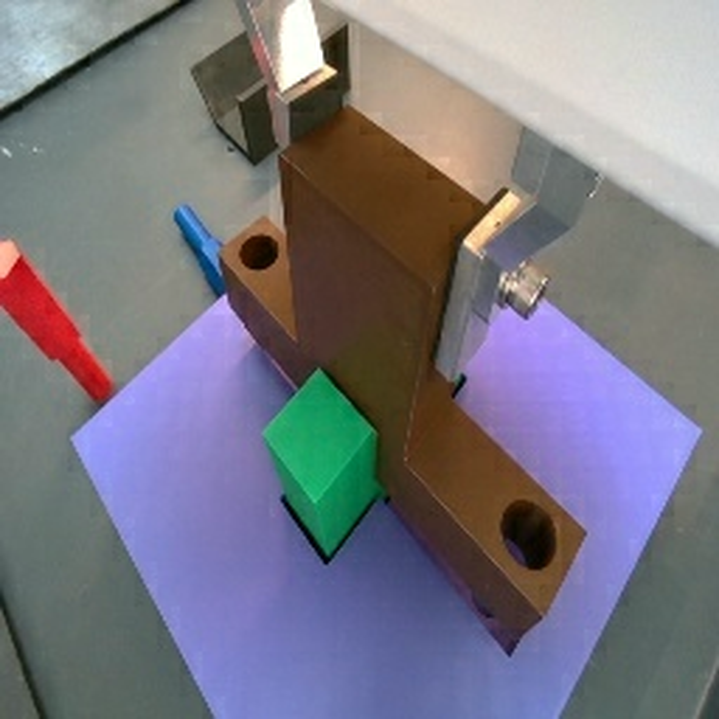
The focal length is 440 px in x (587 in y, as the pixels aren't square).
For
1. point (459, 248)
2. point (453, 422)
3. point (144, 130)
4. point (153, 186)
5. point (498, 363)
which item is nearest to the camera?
point (459, 248)

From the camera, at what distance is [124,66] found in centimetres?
46.8

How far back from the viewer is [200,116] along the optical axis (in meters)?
0.426

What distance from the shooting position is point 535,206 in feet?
0.317

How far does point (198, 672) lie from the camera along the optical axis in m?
0.184

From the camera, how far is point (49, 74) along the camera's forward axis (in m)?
0.451

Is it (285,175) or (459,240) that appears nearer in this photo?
(459,240)

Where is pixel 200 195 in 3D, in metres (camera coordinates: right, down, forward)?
(-0.131, -0.109, 0.381)

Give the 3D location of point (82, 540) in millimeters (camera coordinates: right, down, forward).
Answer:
(-162, 81, 263)

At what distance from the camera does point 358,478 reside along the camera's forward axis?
180mm

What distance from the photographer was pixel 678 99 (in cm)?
5.3

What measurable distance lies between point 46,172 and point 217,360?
0.290 metres

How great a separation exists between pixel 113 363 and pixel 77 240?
4.35 inches

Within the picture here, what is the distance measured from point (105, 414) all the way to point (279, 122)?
16.3cm

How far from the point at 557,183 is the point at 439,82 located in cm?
38.6

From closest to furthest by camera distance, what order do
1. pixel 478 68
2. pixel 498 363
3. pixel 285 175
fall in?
pixel 478 68 < pixel 285 175 < pixel 498 363

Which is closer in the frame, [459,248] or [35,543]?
[459,248]

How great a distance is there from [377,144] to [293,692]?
0.163m

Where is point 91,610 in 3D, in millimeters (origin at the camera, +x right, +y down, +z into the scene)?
(-147, 106, 247)

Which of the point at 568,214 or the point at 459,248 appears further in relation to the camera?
the point at 459,248

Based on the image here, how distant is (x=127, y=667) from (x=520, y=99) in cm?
27.0

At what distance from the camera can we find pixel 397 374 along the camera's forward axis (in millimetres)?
147

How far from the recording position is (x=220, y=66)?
16.01 inches
